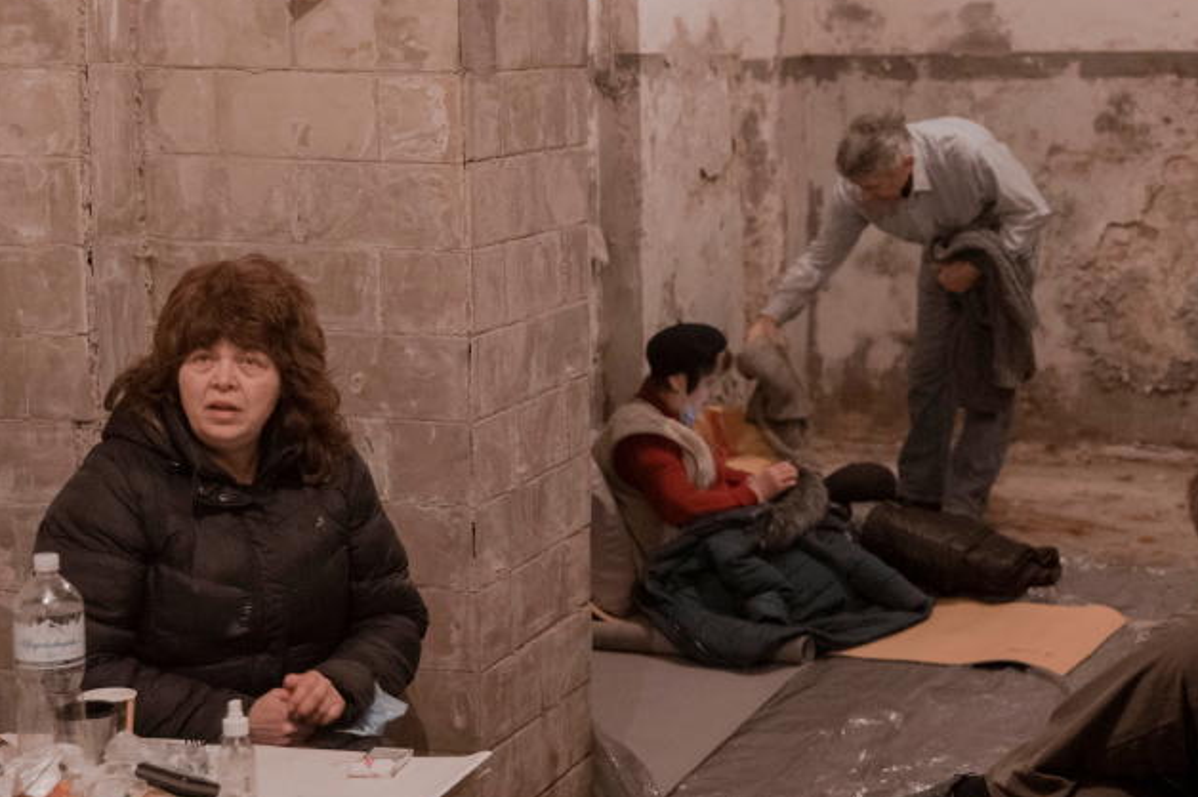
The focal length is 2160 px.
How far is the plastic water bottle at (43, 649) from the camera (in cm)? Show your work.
Opposite edges: (45, 551), (52, 740)
Real size ≈ 28.1 cm
Apparent size = √((52 - 45)² + (740 - 551)²) = 189 px
Depth = focal length × real size / apparent size = 2160 × 28.1 / 189 = 321.1 cm
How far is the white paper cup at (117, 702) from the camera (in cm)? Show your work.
Opposite edges: (80, 700), (136, 700)
Real size ≈ 8.5 cm
Apparent size = 136 - 80 = 56 px
Depth = focal length × real size / apparent size = 2160 × 8.5 / 56 = 327.9 cm
